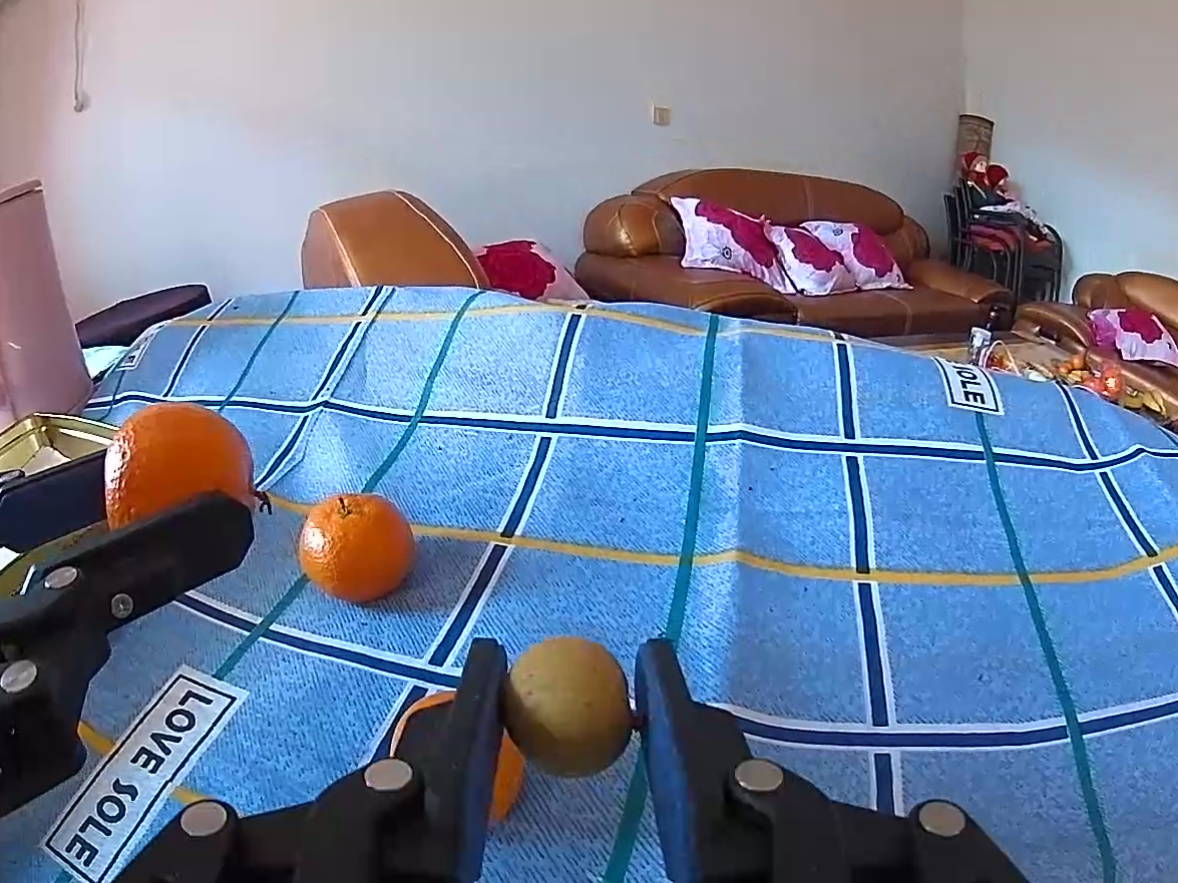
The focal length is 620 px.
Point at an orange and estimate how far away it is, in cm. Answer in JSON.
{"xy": [355, 548], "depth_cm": 22.4}
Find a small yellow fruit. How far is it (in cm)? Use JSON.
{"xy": [566, 711], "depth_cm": 10.1}
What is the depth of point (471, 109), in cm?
215.2
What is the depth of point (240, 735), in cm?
17.6
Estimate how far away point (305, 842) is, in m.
0.062
